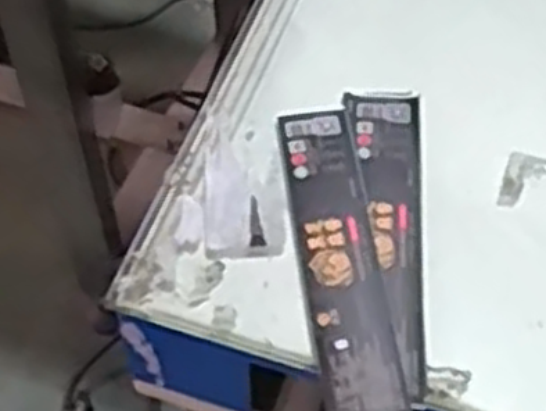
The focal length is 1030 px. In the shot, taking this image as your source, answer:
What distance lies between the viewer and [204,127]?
0.578m

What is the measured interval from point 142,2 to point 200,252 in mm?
1202

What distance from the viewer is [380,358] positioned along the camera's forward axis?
1.611 ft

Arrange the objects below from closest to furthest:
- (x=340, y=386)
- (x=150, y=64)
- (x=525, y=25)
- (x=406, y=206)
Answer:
(x=340, y=386) → (x=406, y=206) → (x=525, y=25) → (x=150, y=64)

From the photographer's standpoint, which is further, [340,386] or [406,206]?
[406,206]

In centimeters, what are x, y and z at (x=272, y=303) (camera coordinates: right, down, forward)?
(0.0, 4.8, 51.5)

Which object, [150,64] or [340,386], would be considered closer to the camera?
[340,386]

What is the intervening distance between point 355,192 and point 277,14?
14.6 centimetres

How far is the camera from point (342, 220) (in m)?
0.535

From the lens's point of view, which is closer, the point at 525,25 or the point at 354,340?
the point at 354,340

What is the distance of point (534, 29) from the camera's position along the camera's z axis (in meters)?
0.625

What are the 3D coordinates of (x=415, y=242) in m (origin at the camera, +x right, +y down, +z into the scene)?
(0.073, 0.019, 0.529)

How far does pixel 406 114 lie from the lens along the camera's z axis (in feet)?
1.899

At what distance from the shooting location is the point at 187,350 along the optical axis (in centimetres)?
55.4

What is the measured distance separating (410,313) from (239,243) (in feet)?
0.307

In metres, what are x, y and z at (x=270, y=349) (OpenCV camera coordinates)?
(-0.001, 0.068, 0.504)

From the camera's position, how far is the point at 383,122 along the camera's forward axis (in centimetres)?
57.4

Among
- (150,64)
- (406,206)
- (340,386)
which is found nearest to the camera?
(340,386)

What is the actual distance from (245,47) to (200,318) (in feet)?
0.604

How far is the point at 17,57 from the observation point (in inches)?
42.13

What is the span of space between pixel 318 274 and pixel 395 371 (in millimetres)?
63

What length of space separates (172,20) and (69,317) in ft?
1.515

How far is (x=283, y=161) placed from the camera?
562 millimetres
